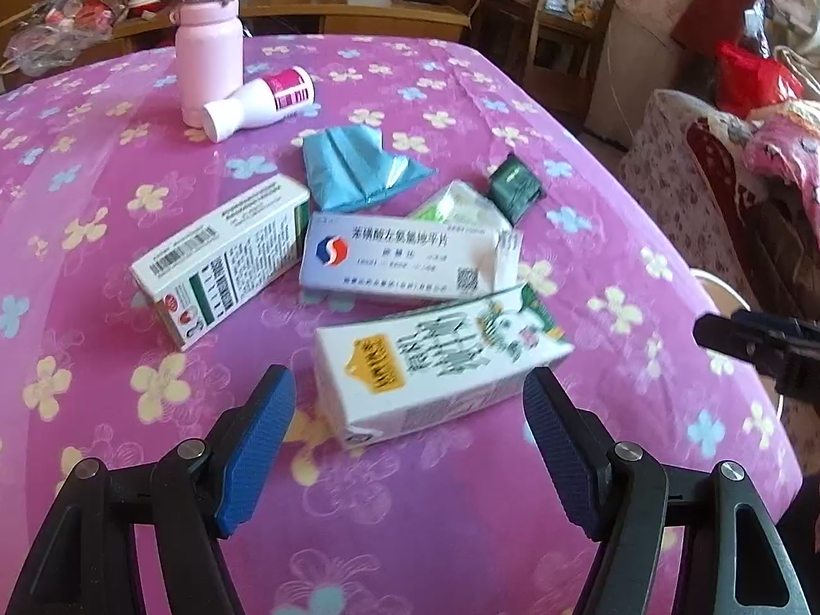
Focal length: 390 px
Question: Give me the range from the camera to the folded blue plastic bag. (Unit: m)
Answer: approx. 0.282 metres

Question: Along the viewing direction, how far away is the dark green foil packet? (Unit: m)
Answer: approx. 0.297 metres

Question: How far is the crumpled green-and-white wrapper from me, looking through this camera? (Unit: m)
Answer: approx. 0.267 metres

Question: The flat white medicine box — how wide is it in reality? (Unit: m)
Answer: approx. 0.047 metres

Question: As seen in the photo, which lies farther from the camera: the flat white medicine box or the milk carton?
Answer: the flat white medicine box

Question: camera to the upright pink flask distance pls
(Unit: m)
Answer: approx. 0.277 metres

Question: what's the real distance the magenta label at x=290, y=87 to the crumpled green-and-white wrapper at x=459, y=209
(Unit: m)
Answer: approx. 0.211 metres

